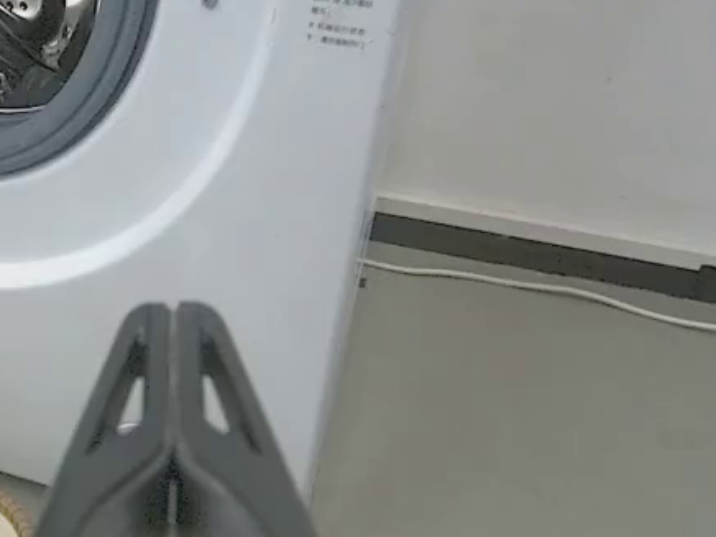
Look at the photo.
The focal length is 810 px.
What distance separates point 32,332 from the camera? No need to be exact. Around 54 cm.
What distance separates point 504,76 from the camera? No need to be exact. Around 96 cm.
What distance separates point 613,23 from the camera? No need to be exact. Around 92 cm.
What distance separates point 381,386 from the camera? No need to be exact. Around 88 cm.
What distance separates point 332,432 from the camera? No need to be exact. Around 81 cm.
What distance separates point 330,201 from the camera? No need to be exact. Around 46 cm.
